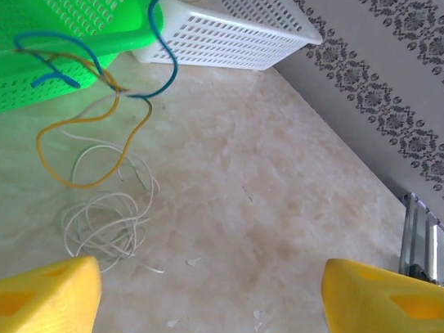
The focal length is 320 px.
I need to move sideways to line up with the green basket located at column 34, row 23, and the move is 18 cm to the left.
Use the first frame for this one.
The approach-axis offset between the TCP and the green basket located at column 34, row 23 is 28 cm.
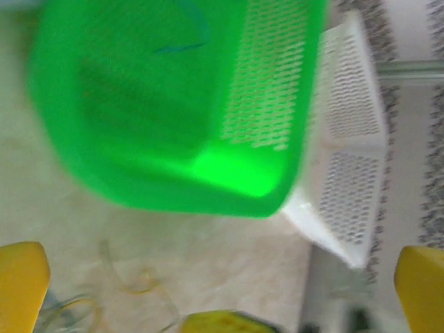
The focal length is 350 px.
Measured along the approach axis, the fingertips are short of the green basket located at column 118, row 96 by 19 cm.
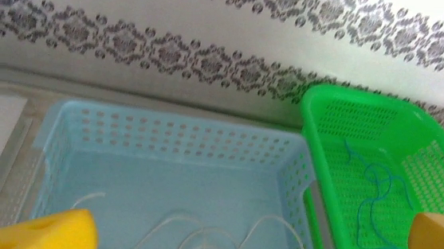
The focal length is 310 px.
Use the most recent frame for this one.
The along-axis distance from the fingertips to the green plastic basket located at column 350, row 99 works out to 37 cm.
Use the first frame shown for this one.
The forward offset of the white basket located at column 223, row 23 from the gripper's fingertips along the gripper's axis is 30 cm.
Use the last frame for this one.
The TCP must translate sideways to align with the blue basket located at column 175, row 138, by 9 cm to the left.
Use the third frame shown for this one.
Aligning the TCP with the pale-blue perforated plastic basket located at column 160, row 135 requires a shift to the left.
